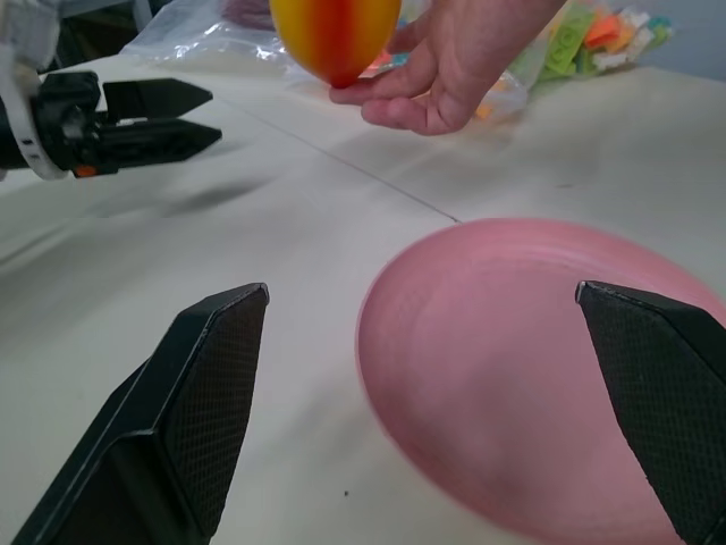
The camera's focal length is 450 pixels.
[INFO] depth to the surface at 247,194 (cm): 38.0
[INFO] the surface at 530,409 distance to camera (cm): 21.2
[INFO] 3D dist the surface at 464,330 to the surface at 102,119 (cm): 27.1
